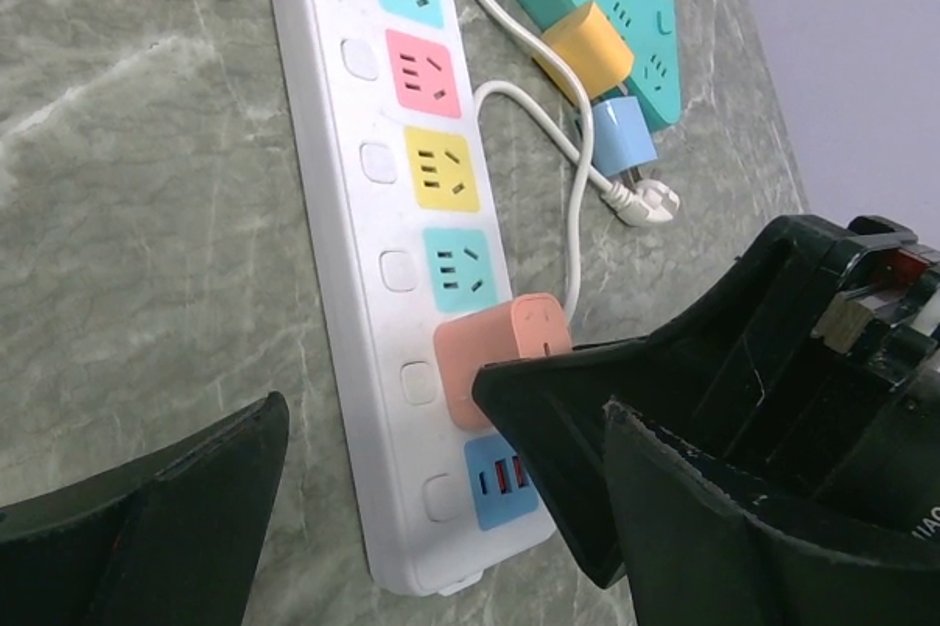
### Where's the yellow adapter located at column 582, row 38 relative to the claw, left or right?
[A] left
[B] right
[B] right

### Which is closer to the end-of-arm tool, the power strip located at column 402, row 220 or the plug located at column 526, row 326?
[A] the power strip
[B] the plug
[B] the plug

### How far forward is the yellow adapter located at column 582, row 38, measured from the fingertips along where the gripper points?
[A] 0.17 m
[B] 0.41 m
[C] 0.27 m
[D] 0.64 m
[C] 0.27 m

